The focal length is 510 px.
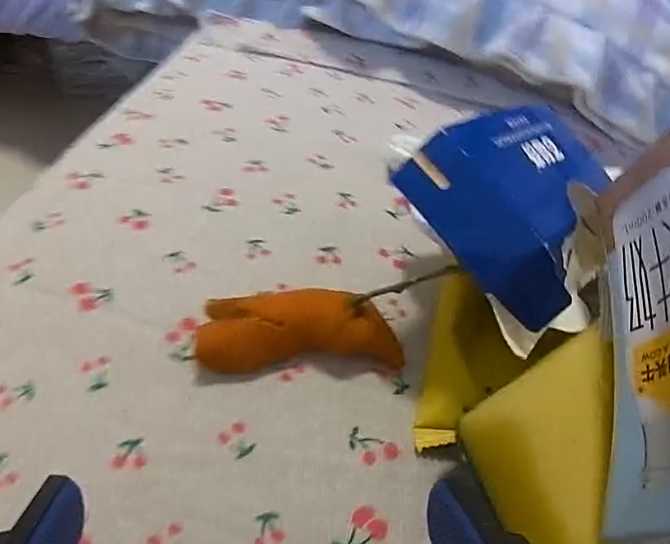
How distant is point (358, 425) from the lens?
6.33 inches

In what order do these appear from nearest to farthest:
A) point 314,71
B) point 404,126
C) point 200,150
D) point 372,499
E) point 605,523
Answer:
1. point 605,523
2. point 372,499
3. point 200,150
4. point 404,126
5. point 314,71

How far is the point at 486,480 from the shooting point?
0.13 metres

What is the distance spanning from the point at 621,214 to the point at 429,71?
0.801ft

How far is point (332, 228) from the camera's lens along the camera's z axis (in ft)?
0.74

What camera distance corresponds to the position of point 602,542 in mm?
112

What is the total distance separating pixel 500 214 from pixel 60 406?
0.15m

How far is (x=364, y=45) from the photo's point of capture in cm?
36.2

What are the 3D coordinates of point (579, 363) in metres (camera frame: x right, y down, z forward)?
(0.075, 0.025, 0.140)

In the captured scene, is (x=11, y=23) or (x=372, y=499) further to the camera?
(x=11, y=23)

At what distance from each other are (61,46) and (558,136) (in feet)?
2.97

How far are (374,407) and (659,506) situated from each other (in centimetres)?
9.9

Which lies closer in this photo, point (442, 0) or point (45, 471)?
point (45, 471)

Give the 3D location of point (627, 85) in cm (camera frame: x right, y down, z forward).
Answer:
(21.0, -13.8, 29.9)

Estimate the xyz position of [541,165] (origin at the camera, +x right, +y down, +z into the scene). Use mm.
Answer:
(72, -39, 164)

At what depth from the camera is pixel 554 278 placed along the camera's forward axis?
14.0 centimetres

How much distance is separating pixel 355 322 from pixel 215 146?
135 mm

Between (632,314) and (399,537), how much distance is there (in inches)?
3.83

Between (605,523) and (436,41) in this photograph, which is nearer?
(605,523)

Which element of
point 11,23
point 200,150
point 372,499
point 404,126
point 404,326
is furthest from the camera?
point 11,23

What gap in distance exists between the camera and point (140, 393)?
0.498 ft

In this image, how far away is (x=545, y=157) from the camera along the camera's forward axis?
0.17 meters

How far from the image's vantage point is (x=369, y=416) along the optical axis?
0.537ft
